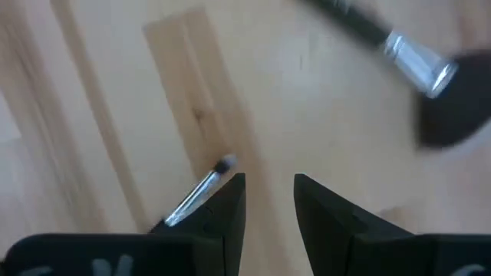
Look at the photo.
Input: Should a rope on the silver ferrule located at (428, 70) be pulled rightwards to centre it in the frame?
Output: No.
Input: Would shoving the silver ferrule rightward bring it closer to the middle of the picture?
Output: No.
